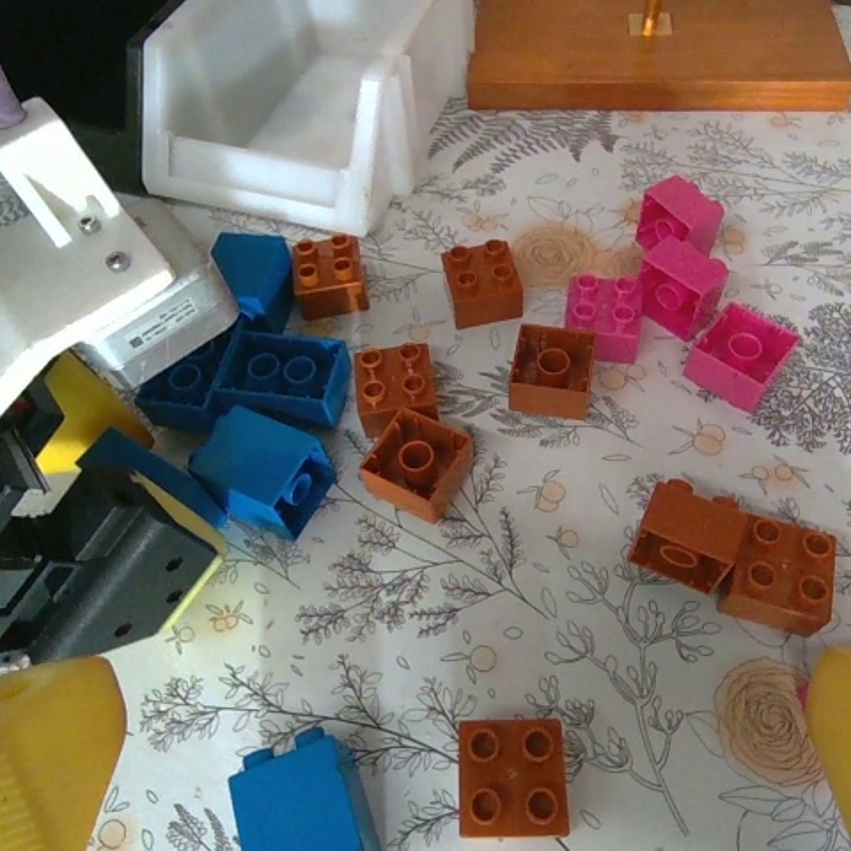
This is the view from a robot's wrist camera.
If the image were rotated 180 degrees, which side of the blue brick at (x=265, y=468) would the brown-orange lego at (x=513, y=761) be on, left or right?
left
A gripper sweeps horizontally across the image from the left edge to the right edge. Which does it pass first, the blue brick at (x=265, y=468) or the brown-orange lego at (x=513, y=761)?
the blue brick
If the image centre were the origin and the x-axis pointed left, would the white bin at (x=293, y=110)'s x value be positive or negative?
positive
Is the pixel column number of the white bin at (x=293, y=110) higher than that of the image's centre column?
no
